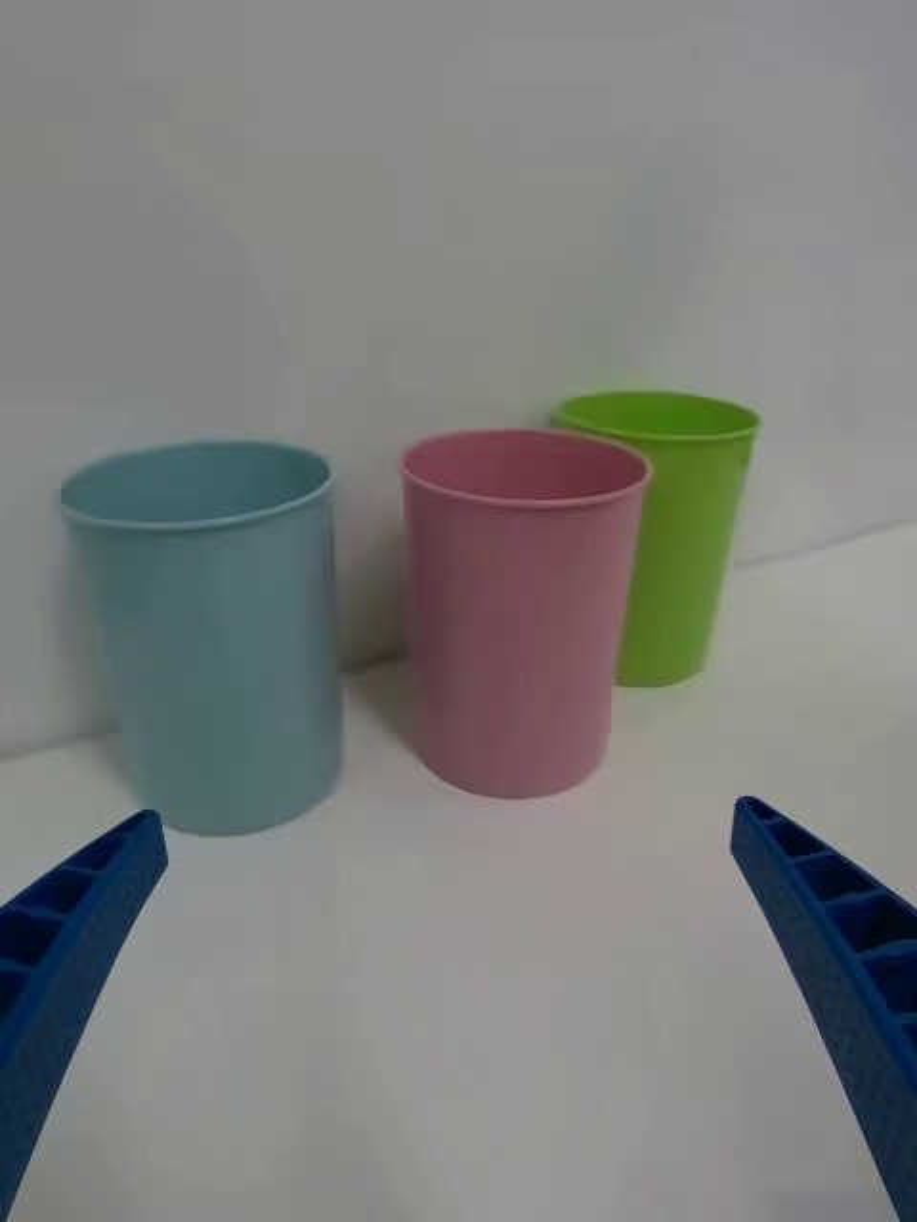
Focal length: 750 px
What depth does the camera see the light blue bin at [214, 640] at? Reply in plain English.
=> About 42.7 centimetres from the camera.
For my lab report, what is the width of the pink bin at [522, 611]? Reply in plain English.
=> That'd be about 14.3 centimetres.
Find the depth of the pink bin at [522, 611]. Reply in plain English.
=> 45.5 centimetres or so.
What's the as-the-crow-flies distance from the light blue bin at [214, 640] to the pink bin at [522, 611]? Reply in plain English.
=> roughly 18.0 centimetres
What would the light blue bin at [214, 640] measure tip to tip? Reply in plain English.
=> Around 26.8 centimetres, longest side.
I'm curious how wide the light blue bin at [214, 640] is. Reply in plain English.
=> Roughly 14.7 centimetres.
